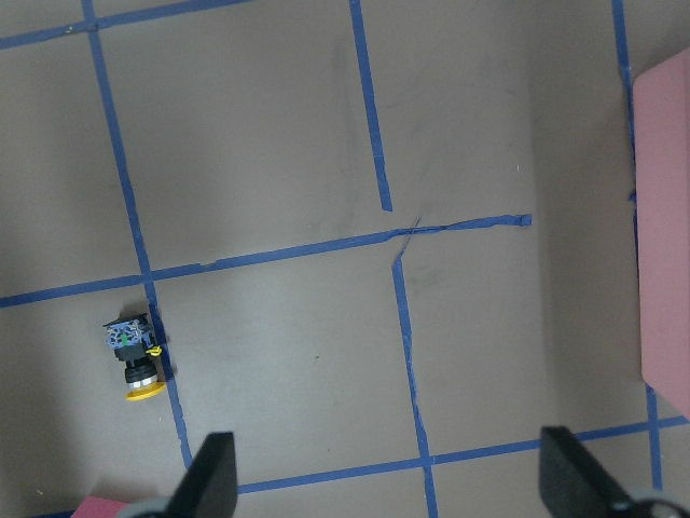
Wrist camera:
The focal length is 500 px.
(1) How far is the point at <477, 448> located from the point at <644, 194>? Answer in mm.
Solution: The distance is about 297 mm.
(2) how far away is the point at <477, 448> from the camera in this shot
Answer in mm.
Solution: Around 516 mm.
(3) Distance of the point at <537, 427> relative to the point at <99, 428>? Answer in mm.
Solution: It comes to 450 mm.
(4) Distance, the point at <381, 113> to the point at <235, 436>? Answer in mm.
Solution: Roughly 354 mm in a straight line.
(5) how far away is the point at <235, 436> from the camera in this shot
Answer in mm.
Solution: Somewhere near 515 mm.
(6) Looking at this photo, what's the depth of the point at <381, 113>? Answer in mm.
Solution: Looks like 471 mm.
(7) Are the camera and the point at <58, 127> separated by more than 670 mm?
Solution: Nope.
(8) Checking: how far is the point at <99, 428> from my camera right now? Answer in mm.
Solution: Around 515 mm.
